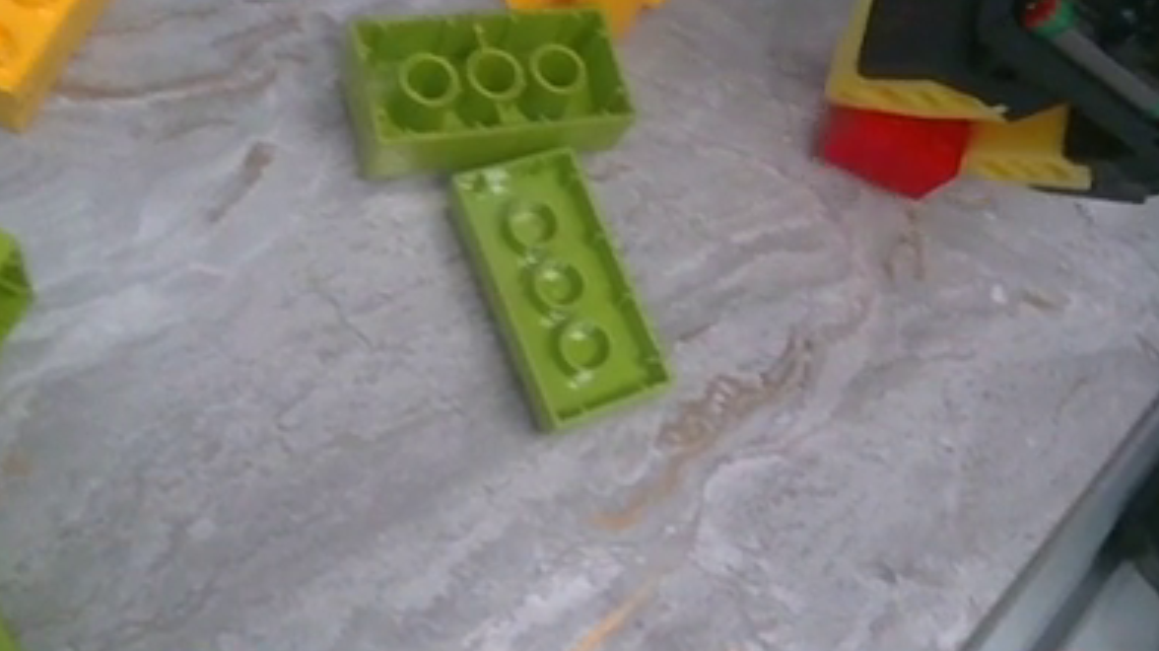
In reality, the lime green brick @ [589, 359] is 33 mm wide.
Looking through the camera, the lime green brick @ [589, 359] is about 271 mm away.
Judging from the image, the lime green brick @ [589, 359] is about 64 mm long.
